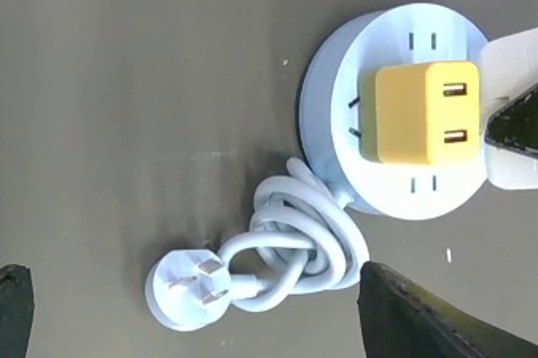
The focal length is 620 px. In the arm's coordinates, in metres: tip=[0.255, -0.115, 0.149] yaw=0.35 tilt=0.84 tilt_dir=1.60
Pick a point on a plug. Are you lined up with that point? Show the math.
Plug: pixel (190, 279)
Going straight down, the gripper lands at: (98, 218)
Error right in the image ≈ 0.036 m
Error up in the image ≈ -0.026 m
Image right, in the arm's axes = (cos(yaw), sin(yaw)) = (cos(0.35), sin(0.35)) = (0.939, 0.343)
Image up, in the arm's axes = (-sin(yaw), cos(yaw)) = (-0.343, 0.939)
Move = error right * image right + error up * image up = 0.036 * (0.939, 0.343) + (-0.026) * (-0.343, 0.939) = (0.043, -0.012) m
New position = tip + move = (0.255, -0.115) + (0.043, -0.012) = (0.298, -0.127) m
Distance to move = sqrt(0.043^2 + (-0.012)^2) = 0.045 m
Lined up (within 0.02 m)? 0.045 >= 0.02, so no
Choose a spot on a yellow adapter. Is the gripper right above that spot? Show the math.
Yellow adapter: pixel (416, 107)
Going straight down, the gripper lands at: (98, 218)
Error right in the image ≈ 0.113 m
Error up in the image ≈ 0.046 m
Image right, in the arm's axes = (cos(yaw), sin(yaw)) = (cos(0.35), sin(0.35)) = (0.939, 0.343)
Image up, in the arm's axes = (-sin(yaw), cos(yaw)) = (-0.343, 0.939)
Move = error right * image right + error up * image up = 0.113 * (0.939, 0.343) + 0.046 * (-0.343, 0.939) = (0.090, 0.082) m
New position = tip + move = (0.255, -0.115) + (0.090, 0.082) = (0.345, -0.033) m
Distance to move = sqrt(0.090^2 + 0.082^2) = 0.122 m
Lined up (within 0.02 m)? 0.122 >= 0.02, so no
